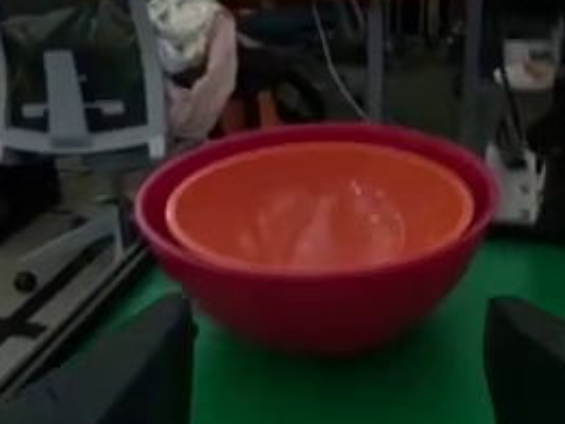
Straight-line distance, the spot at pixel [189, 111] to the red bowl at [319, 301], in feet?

Around 5.3 ft.

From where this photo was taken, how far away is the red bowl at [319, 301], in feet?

Looks like 1.3 ft.

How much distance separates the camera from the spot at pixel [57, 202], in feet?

Roughly 9.2 ft.

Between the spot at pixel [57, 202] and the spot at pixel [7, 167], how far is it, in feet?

Best guess: 1.0 ft.

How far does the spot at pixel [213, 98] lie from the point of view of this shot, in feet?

It's roughly 6.7 ft from the lens.

